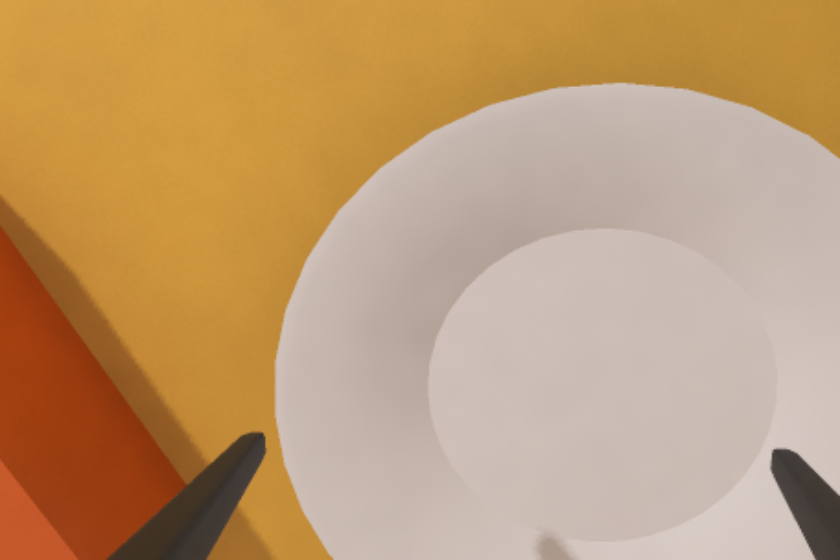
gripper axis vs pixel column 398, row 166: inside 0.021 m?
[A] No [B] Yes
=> A
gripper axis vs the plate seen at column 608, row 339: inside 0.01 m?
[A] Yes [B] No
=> B
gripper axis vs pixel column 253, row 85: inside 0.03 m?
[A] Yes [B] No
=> B
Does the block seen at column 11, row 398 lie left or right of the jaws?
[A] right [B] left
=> B
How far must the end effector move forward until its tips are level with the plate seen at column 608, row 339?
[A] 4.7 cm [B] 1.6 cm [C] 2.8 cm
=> A
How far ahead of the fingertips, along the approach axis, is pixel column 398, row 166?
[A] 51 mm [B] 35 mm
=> B
